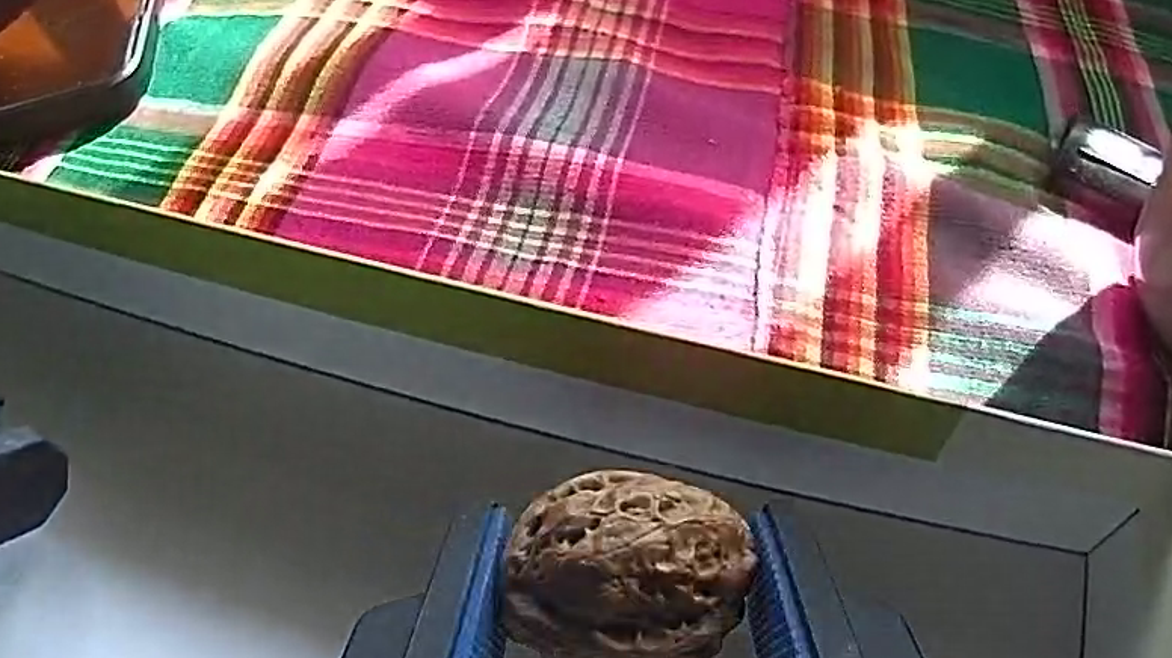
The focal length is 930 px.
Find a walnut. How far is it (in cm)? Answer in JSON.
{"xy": [630, 572], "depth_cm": 10.2}
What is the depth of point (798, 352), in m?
0.169
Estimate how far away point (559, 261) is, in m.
0.180
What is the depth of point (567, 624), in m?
0.104
